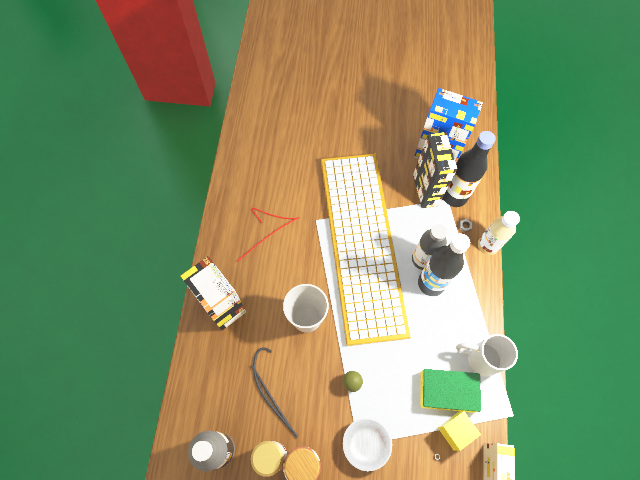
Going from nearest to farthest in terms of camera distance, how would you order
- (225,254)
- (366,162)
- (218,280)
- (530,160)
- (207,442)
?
(207,442)
(218,280)
(225,254)
(366,162)
(530,160)

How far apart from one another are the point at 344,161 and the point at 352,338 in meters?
0.408

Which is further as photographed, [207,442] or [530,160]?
[530,160]

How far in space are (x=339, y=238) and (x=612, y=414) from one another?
1450 mm

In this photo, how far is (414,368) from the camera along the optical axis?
3.252ft

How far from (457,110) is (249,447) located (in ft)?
2.539

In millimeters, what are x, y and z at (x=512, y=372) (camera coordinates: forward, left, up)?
(1904, -734, -505)

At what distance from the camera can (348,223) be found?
3.581 ft

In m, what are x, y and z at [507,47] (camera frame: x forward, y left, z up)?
(2.514, -0.944, 0.969)

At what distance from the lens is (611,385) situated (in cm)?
188.9

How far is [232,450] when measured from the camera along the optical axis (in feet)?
2.969

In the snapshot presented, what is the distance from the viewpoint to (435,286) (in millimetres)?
987

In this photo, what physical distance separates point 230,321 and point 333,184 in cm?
37.8

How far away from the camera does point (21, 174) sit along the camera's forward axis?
221.5 cm

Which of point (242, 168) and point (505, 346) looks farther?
point (242, 168)

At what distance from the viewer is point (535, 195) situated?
86.42 inches

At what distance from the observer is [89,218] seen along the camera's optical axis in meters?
2.136
